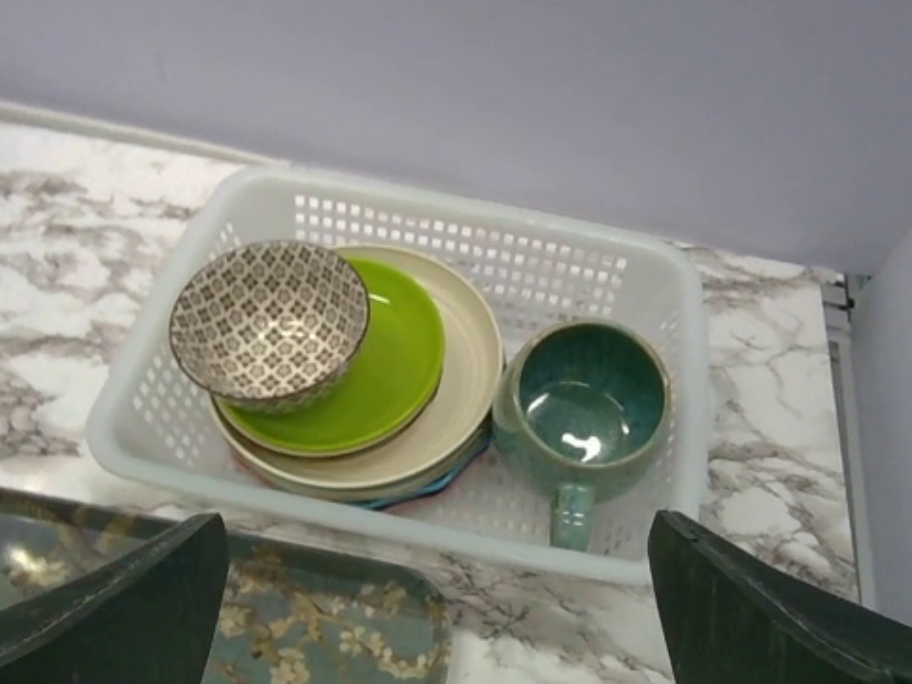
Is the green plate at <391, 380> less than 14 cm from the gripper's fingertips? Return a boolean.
false
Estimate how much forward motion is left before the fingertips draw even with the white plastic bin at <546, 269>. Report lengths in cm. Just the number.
36.7
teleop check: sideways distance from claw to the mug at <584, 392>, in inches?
right: 3.3
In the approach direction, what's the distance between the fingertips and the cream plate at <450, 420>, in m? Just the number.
0.228
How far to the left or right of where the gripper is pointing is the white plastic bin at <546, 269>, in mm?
right: 69
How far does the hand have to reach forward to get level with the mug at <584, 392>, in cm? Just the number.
24.1
